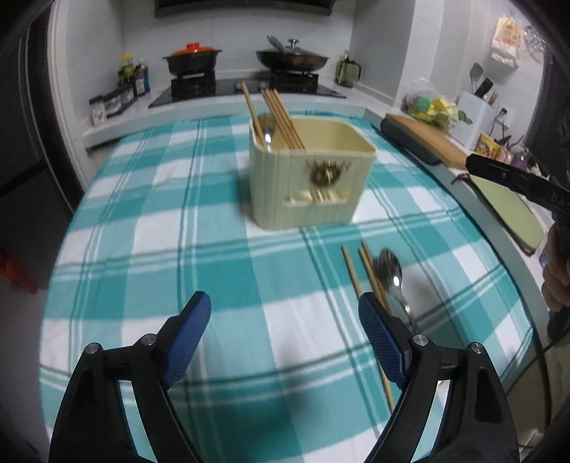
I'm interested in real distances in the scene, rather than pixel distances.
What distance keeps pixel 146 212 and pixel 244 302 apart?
230 millimetres

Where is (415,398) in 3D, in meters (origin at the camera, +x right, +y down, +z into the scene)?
(0.039, 0.048, 0.043)

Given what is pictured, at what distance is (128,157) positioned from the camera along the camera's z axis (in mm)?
436

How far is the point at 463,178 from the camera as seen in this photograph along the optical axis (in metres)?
0.381

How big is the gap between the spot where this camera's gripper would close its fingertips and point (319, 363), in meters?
0.122

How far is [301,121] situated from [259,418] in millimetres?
389

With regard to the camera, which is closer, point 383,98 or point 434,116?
point 434,116

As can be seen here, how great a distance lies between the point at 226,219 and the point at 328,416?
28.9 centimetres

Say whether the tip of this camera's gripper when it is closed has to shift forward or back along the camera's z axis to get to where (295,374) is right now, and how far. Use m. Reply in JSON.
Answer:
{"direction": "forward", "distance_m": 0.057}

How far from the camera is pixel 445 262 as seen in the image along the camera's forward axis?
29.8cm

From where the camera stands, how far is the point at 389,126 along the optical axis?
0.584 metres

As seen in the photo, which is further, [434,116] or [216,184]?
[434,116]

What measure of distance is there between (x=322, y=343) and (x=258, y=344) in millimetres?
67

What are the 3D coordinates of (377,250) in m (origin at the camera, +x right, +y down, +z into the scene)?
(0.140, 0.022, 0.305)

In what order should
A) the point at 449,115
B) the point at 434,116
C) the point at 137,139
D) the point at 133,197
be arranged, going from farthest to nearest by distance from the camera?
the point at 434,116
the point at 449,115
the point at 137,139
the point at 133,197

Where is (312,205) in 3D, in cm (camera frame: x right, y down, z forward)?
(3.9, -4.0, 29.0)

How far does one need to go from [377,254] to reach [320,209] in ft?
0.348

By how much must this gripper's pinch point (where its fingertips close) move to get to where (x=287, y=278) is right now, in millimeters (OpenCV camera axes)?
(6, 17, 132)

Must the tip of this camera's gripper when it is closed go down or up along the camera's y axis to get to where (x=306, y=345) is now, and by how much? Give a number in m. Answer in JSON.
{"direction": "down", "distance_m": 0.080}

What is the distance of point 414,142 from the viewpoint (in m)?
0.504

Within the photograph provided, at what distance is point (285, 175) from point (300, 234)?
0.098m

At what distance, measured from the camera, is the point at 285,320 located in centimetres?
22.7

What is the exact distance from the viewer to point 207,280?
9.87 inches

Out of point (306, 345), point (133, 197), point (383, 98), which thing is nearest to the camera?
point (306, 345)

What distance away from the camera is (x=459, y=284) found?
26.9cm

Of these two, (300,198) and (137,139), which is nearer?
(300,198)

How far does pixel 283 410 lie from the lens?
16.2cm
